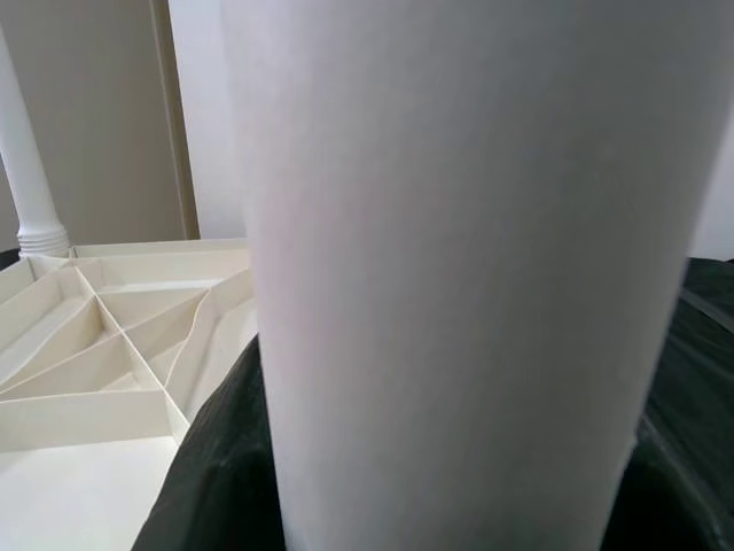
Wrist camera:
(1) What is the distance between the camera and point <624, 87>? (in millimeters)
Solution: Its depth is about 43 millimeters.
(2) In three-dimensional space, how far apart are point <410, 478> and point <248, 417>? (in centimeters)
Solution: The distance is about 2.4 centimeters.
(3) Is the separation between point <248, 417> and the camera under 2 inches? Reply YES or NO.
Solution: NO.
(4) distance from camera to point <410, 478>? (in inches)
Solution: About 2.3 inches from the camera.
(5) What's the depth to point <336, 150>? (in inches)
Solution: 1.8 inches from the camera.
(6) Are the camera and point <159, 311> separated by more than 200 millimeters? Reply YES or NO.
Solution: YES.
